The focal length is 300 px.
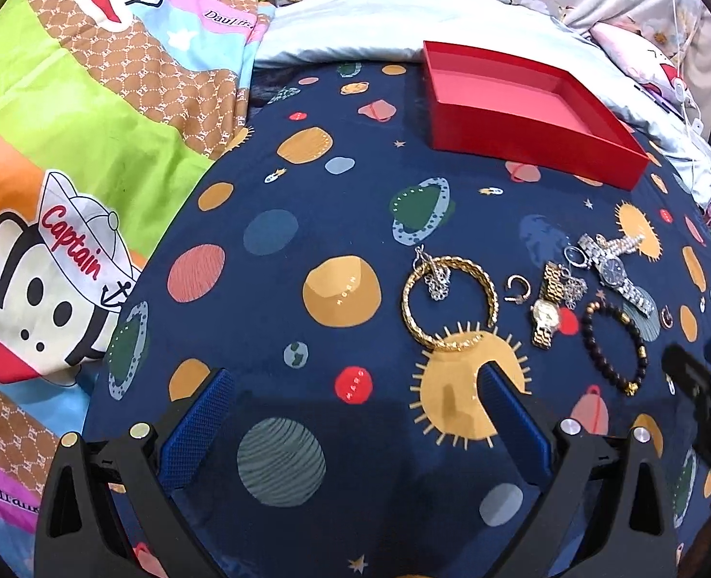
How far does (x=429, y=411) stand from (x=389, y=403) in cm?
2.1

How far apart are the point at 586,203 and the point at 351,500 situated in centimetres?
28.6

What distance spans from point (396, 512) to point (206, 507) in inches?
3.96

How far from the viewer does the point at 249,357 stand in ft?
0.517

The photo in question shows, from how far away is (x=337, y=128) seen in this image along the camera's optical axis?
0.264m

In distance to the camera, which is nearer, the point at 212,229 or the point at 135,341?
the point at 135,341

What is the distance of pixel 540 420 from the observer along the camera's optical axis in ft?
0.229

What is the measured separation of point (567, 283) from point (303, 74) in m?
0.448

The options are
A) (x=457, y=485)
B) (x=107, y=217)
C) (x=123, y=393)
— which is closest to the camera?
(x=457, y=485)

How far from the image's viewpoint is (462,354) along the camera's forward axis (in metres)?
0.152

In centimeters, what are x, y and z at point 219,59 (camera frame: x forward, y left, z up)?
(31.7, 20.8, 34.7)

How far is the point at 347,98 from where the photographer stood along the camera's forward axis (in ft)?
0.987

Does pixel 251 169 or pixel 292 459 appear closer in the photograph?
pixel 292 459

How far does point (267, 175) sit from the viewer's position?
0.235 metres

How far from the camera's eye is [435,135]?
22.3 centimetres

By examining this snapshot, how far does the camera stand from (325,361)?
0.155 meters

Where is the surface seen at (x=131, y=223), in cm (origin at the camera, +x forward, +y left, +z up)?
(23.3, 22.7, 6.5)
